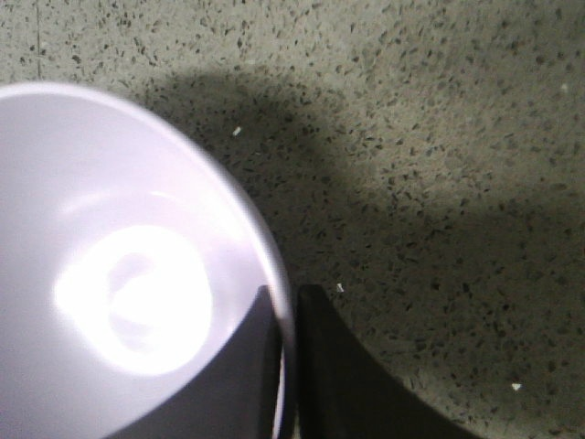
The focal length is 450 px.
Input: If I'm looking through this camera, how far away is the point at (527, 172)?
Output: 5.2 inches.
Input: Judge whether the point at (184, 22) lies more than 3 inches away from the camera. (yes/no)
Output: Yes.
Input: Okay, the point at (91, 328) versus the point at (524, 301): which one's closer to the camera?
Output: The point at (524, 301).
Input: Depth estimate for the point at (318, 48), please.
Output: 5.8 inches.
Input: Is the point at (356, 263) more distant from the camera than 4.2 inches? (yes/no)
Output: Yes.
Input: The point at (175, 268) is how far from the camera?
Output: 6.4 inches.
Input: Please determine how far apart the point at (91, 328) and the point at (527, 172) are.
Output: 6.1 inches.
